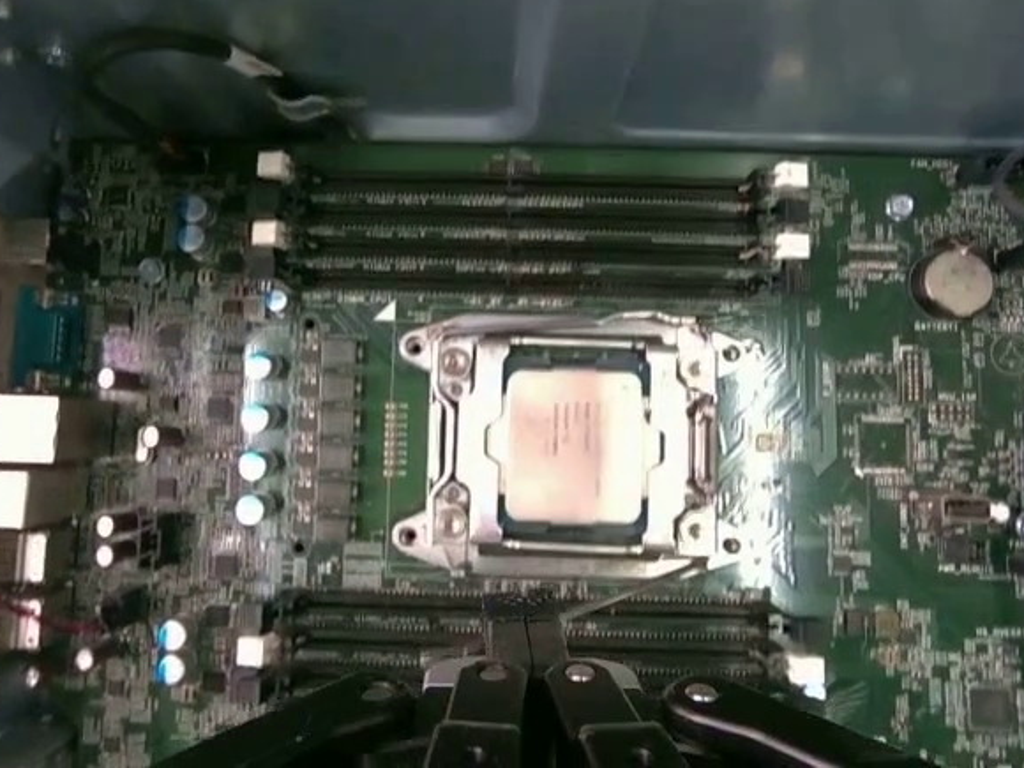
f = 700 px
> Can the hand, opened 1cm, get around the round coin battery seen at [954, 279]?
no
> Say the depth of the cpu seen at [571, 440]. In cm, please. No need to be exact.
20cm
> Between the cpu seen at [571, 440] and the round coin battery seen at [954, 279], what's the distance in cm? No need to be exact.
12cm
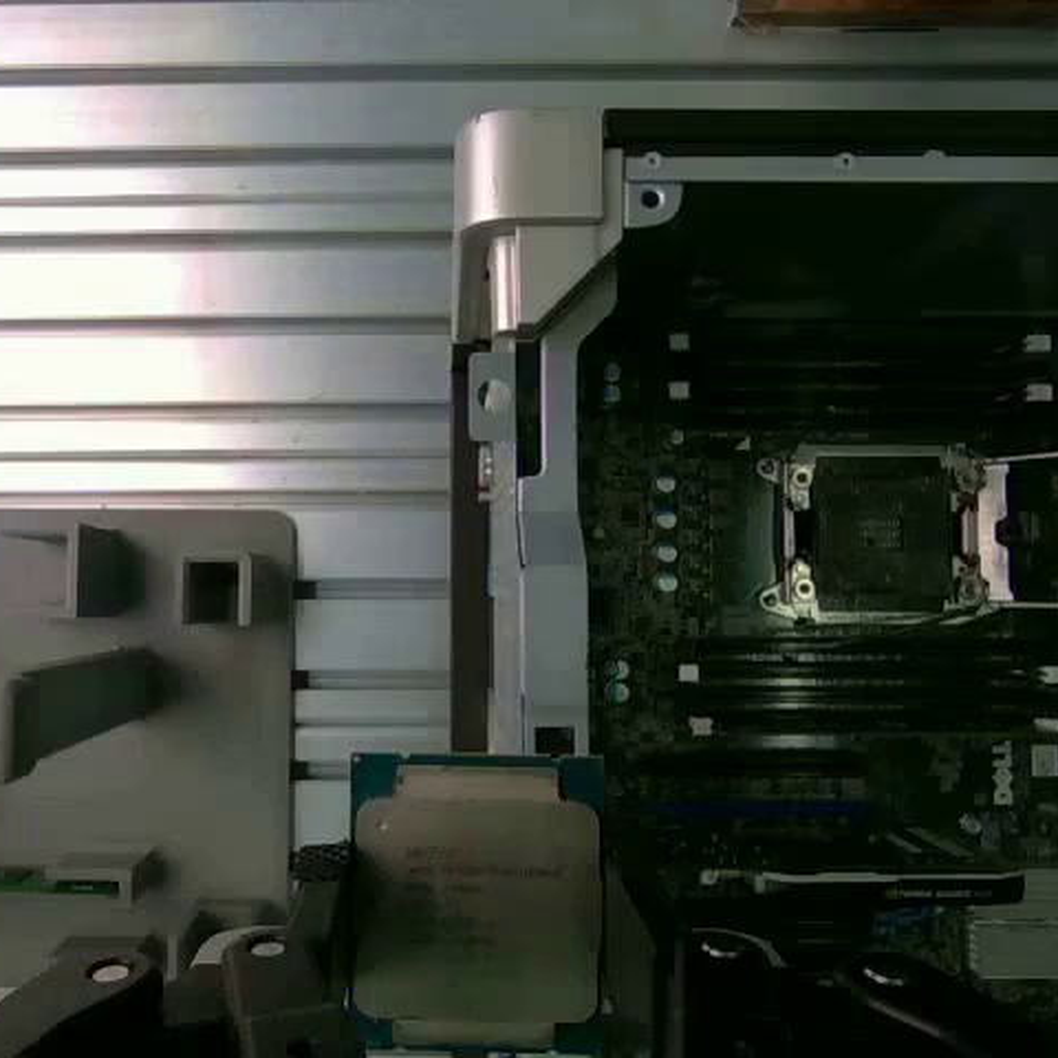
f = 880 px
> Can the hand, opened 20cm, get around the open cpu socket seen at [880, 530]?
yes
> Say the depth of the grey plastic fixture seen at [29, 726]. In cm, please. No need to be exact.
26cm
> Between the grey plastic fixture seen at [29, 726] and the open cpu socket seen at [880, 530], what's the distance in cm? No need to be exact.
34cm
